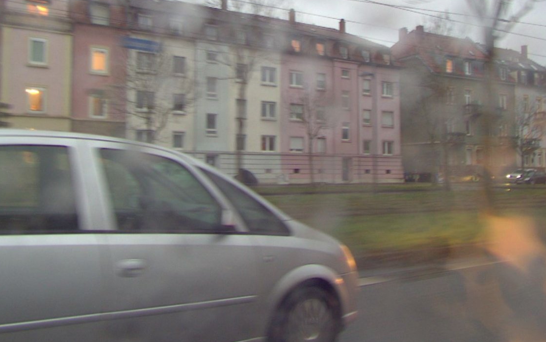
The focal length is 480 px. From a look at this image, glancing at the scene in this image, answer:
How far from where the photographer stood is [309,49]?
47502 millimetres

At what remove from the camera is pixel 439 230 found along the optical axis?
8.79m

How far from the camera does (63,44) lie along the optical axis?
34274 millimetres

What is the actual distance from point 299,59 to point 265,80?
4500mm

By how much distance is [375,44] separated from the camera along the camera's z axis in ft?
176

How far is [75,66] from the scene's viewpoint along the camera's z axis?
35.8 meters

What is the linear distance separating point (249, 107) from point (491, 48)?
34.4 meters

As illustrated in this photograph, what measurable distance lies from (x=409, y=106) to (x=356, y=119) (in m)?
12.4

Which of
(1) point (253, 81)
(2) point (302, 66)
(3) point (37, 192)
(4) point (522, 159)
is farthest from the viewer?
(4) point (522, 159)

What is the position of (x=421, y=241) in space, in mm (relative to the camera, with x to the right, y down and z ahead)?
(2365, 1070, 8106)

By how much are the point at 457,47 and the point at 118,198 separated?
89.4 ft

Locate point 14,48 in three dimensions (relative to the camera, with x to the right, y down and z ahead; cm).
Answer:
(-1846, -838, 3253)

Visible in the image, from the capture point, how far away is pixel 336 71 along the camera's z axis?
162 feet

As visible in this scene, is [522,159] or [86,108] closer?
[86,108]

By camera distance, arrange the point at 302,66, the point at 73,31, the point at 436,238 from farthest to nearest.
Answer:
1. the point at 302,66
2. the point at 73,31
3. the point at 436,238

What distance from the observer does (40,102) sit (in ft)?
110

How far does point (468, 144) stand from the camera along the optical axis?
200 feet

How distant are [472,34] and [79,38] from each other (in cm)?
3263

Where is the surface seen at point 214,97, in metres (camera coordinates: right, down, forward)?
(-5.26, -6.27, 41.98)

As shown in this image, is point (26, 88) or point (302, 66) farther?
point (302, 66)

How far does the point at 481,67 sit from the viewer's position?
34.9ft

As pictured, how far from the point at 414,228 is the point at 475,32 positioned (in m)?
4.33

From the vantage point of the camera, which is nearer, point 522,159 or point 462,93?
point 462,93
